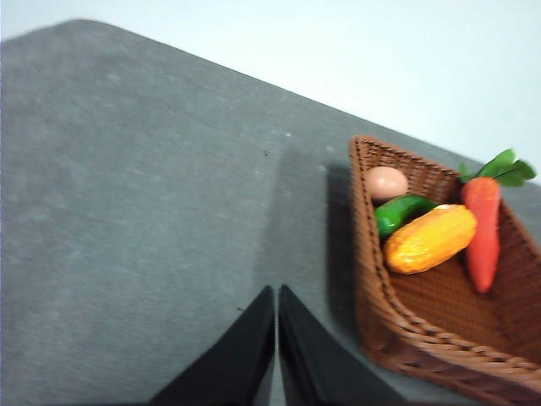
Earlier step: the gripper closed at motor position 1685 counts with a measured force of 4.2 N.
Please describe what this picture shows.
The picture shows a brown basket containing several colourful food-like items on a plain surface, with the dark tips of a gripper at the lower edge.
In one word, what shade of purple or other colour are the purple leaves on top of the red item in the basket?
Green.
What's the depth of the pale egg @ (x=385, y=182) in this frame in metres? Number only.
0.430
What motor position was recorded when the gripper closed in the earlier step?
The recorded motor position was 1685 counts.
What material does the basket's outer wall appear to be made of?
It appears to be made of woven wicker or a similar material.
